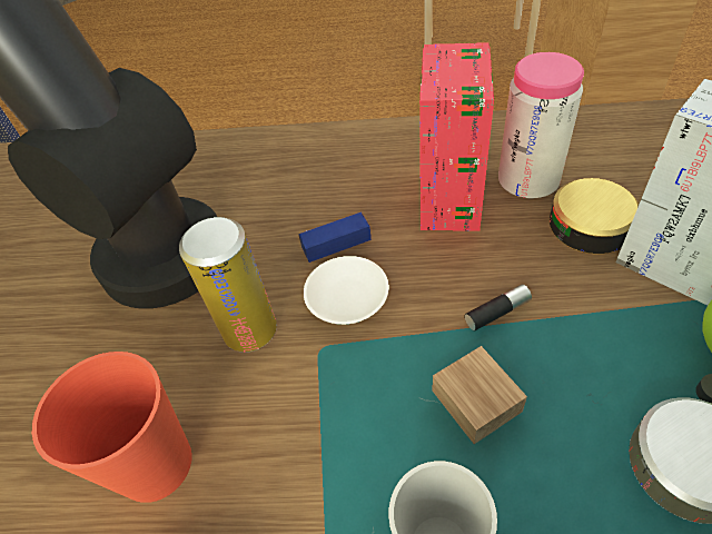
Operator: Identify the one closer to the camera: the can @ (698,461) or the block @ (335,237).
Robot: The can.
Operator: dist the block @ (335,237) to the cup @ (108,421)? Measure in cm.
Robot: Approx. 27.1 cm.
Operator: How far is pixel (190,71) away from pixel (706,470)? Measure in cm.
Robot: Approx. 245.1 cm.
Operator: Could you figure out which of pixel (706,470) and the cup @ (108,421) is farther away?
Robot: The cup @ (108,421).
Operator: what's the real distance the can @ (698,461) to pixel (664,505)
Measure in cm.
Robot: Approx. 4.1 cm.
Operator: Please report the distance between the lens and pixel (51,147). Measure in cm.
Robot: Approx. 43.5 cm.
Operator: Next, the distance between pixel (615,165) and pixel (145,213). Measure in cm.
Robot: Approx. 52.3 cm.
